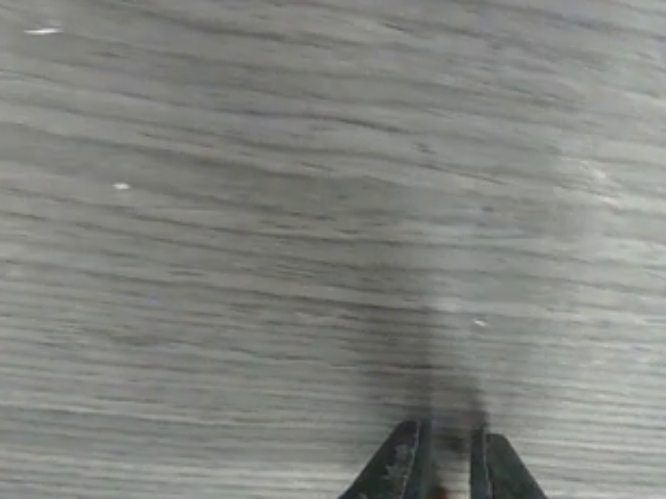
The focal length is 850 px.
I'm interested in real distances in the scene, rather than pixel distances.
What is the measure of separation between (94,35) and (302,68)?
0.03 meters

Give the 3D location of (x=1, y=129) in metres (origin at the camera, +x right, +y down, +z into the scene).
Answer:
(-0.044, -0.016, 0.123)

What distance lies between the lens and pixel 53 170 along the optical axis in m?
0.12

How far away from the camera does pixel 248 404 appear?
0.465ft

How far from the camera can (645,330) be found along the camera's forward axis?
0.14 meters

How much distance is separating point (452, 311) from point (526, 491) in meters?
0.04

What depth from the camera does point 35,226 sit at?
128mm

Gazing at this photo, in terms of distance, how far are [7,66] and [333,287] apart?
53 millimetres

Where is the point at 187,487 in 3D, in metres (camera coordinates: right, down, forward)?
(-0.025, 0.041, 0.148)

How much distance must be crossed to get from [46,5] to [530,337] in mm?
85

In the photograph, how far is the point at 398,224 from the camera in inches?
5.11

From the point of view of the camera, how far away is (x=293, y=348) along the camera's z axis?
0.14m

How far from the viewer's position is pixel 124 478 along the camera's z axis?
0.15 m

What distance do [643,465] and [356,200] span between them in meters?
0.08

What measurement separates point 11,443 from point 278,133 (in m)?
0.07

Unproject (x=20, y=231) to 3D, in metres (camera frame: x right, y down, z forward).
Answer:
(-0.044, -0.002, 0.129)

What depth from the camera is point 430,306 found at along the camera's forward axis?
136 mm

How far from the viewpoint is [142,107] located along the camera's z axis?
0.400 feet
